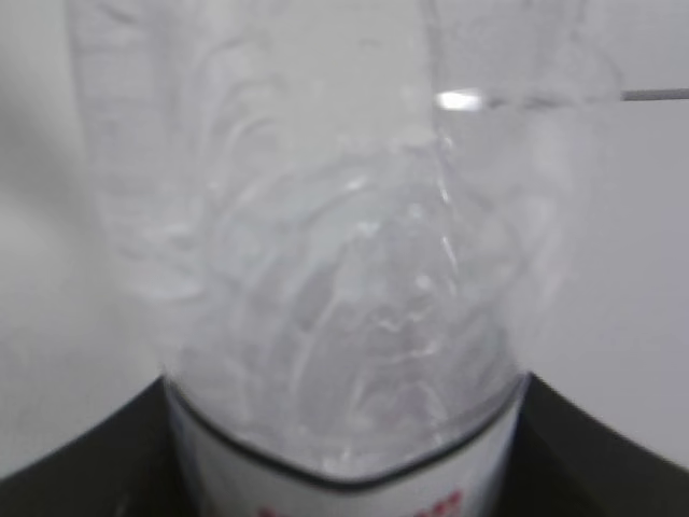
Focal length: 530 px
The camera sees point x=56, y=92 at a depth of 23.0cm.
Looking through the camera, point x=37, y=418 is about 22.7cm away.
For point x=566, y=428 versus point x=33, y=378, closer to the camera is point x=566, y=428.
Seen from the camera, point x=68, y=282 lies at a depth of 23.7cm.
